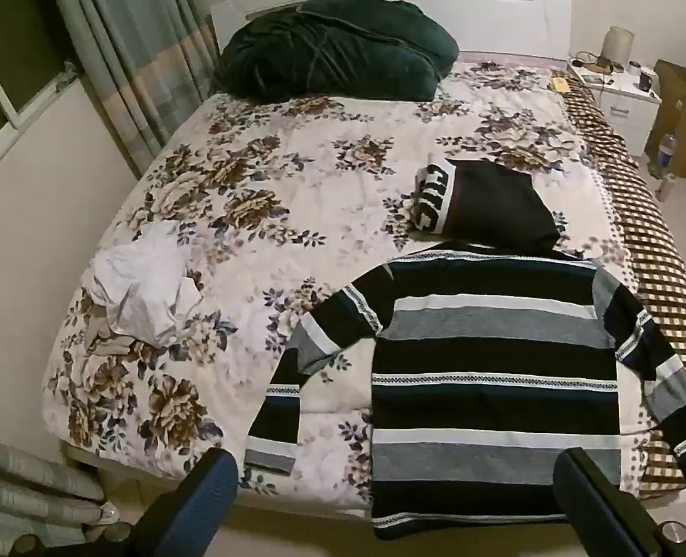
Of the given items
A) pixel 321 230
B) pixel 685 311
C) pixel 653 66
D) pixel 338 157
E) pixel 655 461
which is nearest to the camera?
pixel 655 461

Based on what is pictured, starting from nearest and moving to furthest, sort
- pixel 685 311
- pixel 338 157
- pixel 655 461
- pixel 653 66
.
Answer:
1. pixel 655 461
2. pixel 685 311
3. pixel 338 157
4. pixel 653 66

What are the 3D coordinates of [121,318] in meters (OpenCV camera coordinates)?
(-0.505, 0.070, 0.771)

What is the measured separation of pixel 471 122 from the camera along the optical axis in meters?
1.090

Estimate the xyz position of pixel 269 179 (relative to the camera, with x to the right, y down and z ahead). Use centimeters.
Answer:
(-20.6, -27.8, 103.9)

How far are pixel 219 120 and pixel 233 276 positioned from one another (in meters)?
0.822

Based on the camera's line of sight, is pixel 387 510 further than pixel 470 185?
No

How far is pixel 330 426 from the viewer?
24.40 inches

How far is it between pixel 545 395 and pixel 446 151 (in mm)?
707

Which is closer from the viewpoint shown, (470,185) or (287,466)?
(287,466)

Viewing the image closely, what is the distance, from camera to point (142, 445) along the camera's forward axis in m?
0.664

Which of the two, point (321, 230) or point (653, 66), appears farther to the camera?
point (653, 66)

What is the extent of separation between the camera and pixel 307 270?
82.2cm

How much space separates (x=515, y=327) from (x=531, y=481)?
27.0 cm

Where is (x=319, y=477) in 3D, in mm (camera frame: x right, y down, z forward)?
(-45, 323, 576)

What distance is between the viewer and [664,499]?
44.4 centimetres

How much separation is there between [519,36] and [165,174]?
5.208 ft

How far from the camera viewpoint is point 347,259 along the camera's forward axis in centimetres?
81.8

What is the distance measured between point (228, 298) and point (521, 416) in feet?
2.039

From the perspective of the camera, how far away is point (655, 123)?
1366mm

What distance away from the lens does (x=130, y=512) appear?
948mm

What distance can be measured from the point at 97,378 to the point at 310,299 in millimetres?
550

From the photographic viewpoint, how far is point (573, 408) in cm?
52.6
